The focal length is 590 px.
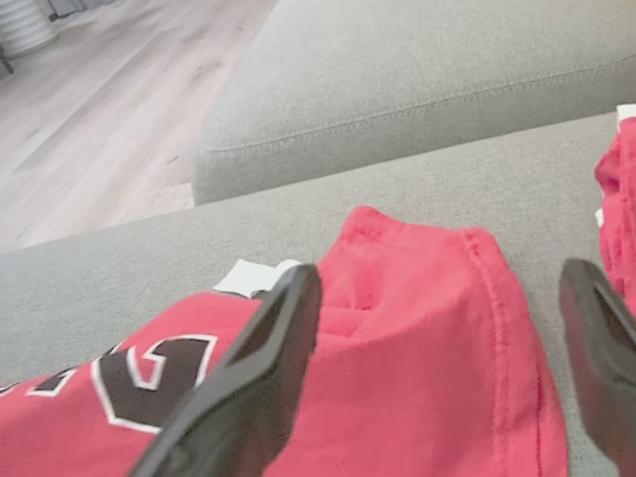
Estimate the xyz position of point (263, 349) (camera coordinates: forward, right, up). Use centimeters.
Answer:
(9.0, -0.8, -1.6)

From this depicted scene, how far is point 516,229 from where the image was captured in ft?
1.032

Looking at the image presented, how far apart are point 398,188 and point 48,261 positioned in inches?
11.02

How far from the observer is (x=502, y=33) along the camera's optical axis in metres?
0.623

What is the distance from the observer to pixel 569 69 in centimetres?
55.9

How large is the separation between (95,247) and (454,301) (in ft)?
1.112

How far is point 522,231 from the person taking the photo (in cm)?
31.1

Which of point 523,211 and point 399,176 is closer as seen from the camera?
point 523,211

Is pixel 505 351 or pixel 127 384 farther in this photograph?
pixel 127 384

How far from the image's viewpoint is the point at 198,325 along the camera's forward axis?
28.9cm

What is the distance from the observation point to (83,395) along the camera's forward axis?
27.1 cm

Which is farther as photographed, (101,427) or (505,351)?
(101,427)

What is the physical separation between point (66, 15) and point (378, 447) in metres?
4.426

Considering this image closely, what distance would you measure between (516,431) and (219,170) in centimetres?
52.2

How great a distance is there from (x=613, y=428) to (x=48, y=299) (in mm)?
424

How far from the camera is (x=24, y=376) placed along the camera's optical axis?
0.366 metres

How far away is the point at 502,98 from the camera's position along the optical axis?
57.4cm

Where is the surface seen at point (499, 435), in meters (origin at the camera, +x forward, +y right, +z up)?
(0.215, 0.068, -0.074)

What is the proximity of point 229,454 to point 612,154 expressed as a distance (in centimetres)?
23.1

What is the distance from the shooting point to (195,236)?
0.441 metres

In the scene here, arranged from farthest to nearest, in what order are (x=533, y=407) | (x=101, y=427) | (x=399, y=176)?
(x=399, y=176) → (x=101, y=427) → (x=533, y=407)

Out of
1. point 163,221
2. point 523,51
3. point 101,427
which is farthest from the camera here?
point 523,51

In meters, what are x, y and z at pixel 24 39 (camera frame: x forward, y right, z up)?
(3.331, -1.480, 1.025)
